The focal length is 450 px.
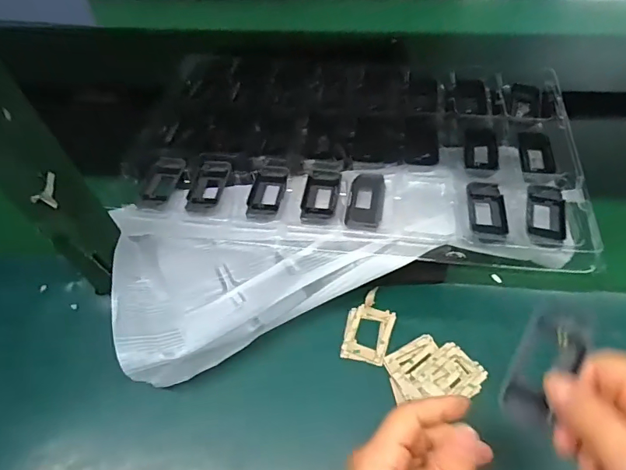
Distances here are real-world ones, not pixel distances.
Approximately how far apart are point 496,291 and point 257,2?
0.782 meters

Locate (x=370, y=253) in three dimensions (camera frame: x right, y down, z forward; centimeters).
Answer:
(5.8, 1.8, 44.7)

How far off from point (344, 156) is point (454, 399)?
30.7 centimetres

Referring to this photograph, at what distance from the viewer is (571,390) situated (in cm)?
26.1

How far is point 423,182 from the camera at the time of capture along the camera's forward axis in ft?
1.606

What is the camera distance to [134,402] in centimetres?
43.5

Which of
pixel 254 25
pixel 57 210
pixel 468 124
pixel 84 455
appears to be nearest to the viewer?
pixel 57 210

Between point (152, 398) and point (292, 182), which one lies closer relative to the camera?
point (152, 398)

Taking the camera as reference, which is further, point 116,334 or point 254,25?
point 254,25

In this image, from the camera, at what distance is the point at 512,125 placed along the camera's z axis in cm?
52.4

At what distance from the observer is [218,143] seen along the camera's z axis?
21.23 inches

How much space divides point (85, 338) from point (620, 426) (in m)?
0.472

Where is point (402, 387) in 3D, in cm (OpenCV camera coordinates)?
(8.4, 14.2, 41.4)

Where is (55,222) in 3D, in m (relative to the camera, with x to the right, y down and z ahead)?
(-0.218, -0.011, 0.386)

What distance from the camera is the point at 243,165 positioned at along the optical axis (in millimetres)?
514

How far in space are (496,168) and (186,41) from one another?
50.4cm

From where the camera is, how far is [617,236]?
1.718 ft

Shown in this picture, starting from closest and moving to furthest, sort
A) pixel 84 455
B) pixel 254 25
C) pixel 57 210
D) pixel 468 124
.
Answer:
pixel 57 210, pixel 84 455, pixel 468 124, pixel 254 25

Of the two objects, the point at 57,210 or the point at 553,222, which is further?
the point at 553,222

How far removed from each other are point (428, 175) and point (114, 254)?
13.43 inches

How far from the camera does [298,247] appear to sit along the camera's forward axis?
1.487 ft

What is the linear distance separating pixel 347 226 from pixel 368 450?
232mm

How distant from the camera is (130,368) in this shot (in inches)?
14.84
